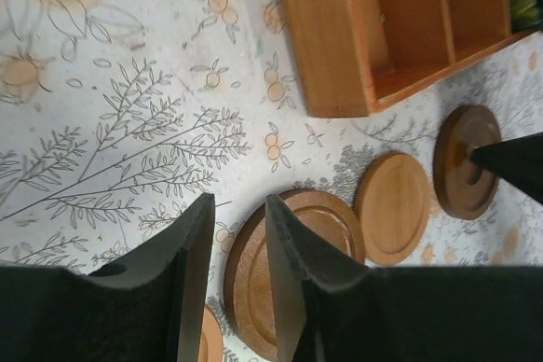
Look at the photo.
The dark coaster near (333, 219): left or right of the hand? right
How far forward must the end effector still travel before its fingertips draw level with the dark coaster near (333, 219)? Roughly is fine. 4 cm
